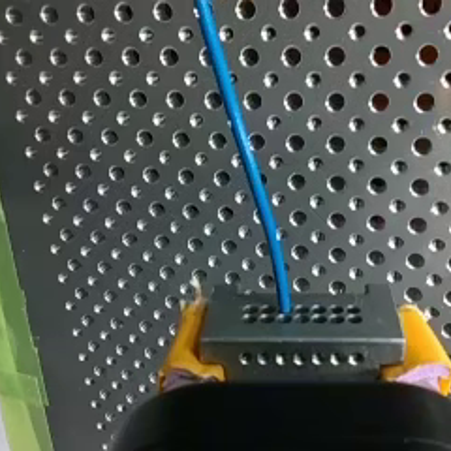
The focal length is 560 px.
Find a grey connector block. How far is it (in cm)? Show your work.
Location: (331, 342)
Endpoints: (201, 334), (401, 332)
Size in the image = sqrt((401 - 201)**2 + (334 - 332)**2) = 200 px
Physical size ~ 4.0 cm
Depth = focal length * physical size / size in the image = 560 * 4.0 / 200 = 11.2 cm
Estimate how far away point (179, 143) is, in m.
0.292
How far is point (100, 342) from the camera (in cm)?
36.8
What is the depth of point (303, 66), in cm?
25.8
